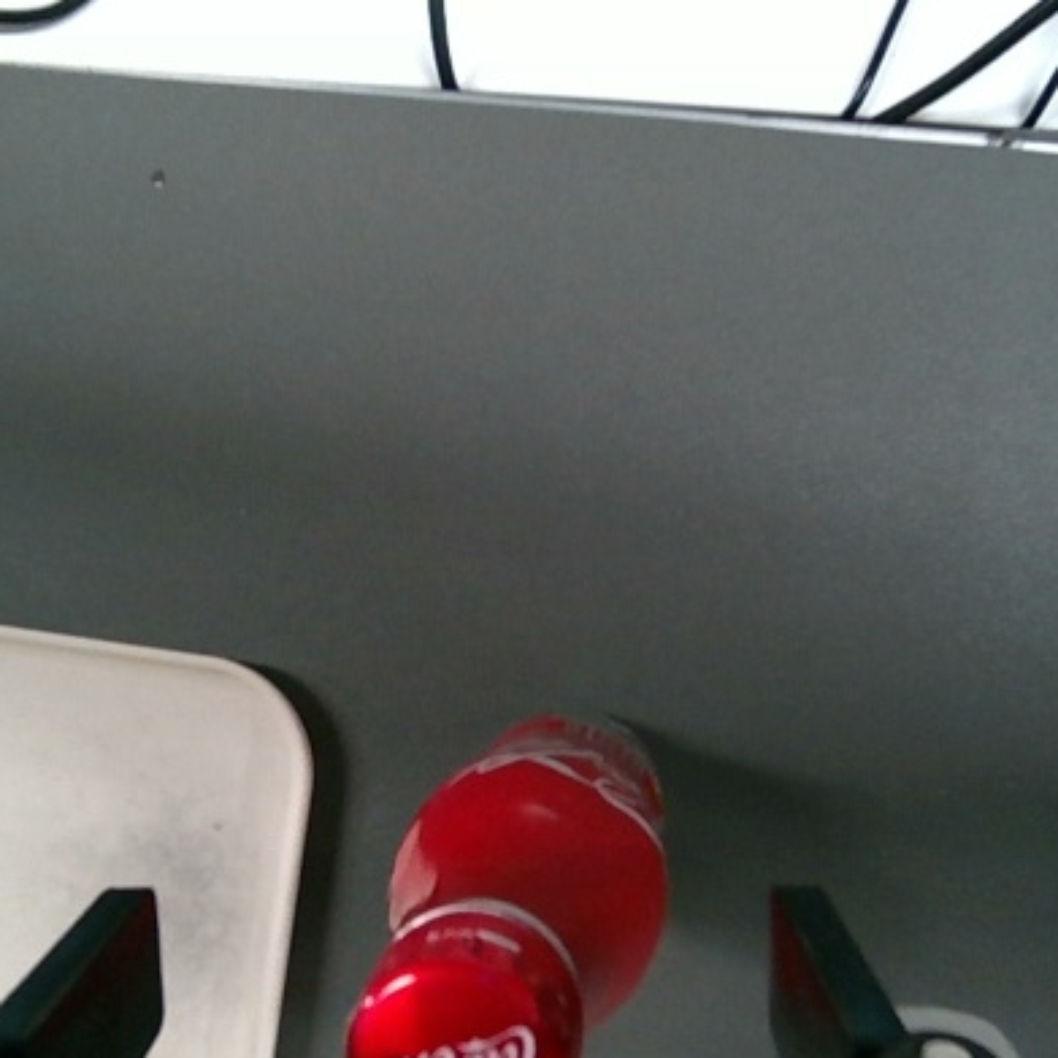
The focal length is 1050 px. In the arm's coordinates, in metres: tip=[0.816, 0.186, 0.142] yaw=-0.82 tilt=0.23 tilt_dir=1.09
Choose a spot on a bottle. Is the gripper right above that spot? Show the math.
Bottle: pixel (453, 978)
Where the gripper would land: (452, 909)
Offset right in the image: about 0.005 m
Offset up in the image: about 0.001 m
Image right, in the arm's axes = (cos(yaw), sin(yaw)) = (cos(-0.82), sin(-0.82)) = (0.682, -0.731)
Image up, in the arm's axes = (-sin(yaw), cos(yaw)) = (0.731, 0.682)
Move = offset right * image right + offset up * image up = 0.005 * (0.682, -0.731) + 0.001 * (0.731, 0.682) = (0.004, -0.003) m
Goal = tip + move = (0.816, 0.186) + (0.004, -0.003) = (0.820, 0.183) m
Length of the move = sqrt(0.004^2 + (-0.003)^2) = 0.005 m
Lined up (within 0.02 m)? 0.005 < 0.02, so yes
